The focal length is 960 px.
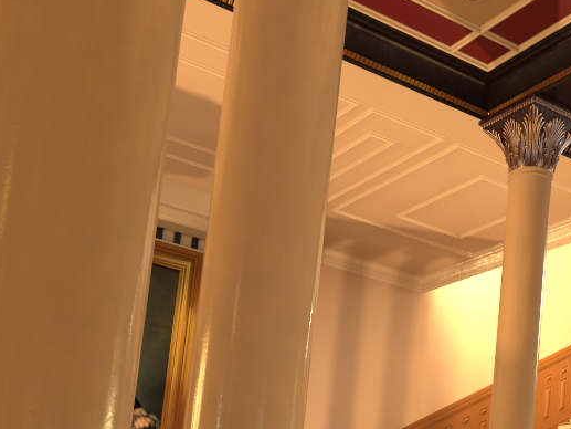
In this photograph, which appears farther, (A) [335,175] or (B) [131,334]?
(A) [335,175]

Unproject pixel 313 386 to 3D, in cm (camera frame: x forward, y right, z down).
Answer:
(1245, 37, 219)

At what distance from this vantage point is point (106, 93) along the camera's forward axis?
171 centimetres

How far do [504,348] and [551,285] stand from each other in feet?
25.9

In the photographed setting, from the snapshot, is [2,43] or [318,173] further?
[318,173]

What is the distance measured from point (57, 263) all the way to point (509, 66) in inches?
279

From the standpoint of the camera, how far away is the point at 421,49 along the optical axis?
813 centimetres

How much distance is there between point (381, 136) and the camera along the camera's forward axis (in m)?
9.92

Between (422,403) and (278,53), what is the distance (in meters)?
10.9

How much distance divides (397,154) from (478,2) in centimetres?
286

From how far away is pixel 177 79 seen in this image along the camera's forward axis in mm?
9366

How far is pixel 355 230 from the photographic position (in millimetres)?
12351

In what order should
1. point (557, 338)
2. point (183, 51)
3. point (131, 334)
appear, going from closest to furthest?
point (131, 334), point (183, 51), point (557, 338)

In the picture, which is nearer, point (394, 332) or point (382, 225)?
point (382, 225)

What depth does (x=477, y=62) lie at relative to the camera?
8281 millimetres

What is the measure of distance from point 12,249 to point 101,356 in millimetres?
216

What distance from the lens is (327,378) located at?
1259 centimetres

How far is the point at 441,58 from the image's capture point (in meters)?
8.22

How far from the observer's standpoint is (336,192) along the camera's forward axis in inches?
447

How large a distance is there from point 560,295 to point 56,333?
14.4 m

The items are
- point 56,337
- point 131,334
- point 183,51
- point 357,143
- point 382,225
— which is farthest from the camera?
point 382,225

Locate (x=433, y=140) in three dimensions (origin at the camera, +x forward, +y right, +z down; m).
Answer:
(9.89, 1.44, -0.70)

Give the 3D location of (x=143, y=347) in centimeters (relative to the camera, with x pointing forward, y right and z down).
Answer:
(1116, -164, 151)
